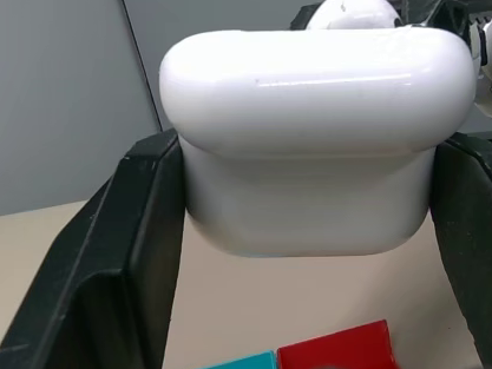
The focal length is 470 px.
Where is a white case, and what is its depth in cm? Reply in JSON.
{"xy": [316, 139], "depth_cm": 7.3}
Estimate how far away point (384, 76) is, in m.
0.070
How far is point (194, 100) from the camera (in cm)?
7.1
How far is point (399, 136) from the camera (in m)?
0.072
